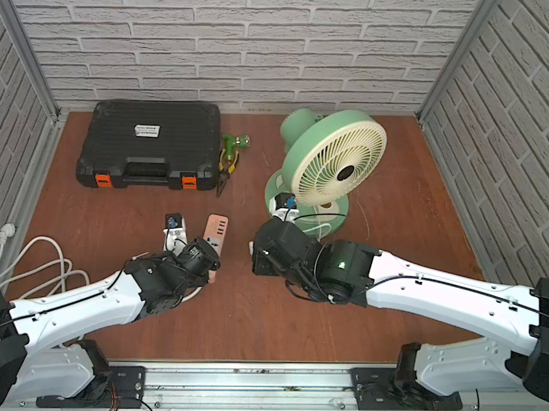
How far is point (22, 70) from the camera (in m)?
1.078
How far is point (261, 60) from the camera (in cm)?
112.5
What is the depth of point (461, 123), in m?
1.086
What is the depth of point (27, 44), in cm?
105.5
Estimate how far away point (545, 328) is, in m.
0.415
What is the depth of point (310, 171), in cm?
77.3
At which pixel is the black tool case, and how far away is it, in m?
(123, 144), 1.053 m
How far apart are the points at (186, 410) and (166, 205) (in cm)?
44.8
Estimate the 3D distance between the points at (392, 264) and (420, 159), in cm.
71.0
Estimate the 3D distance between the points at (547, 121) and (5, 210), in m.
1.268
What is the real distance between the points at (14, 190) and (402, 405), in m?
1.032
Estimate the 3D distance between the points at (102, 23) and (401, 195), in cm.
92.1
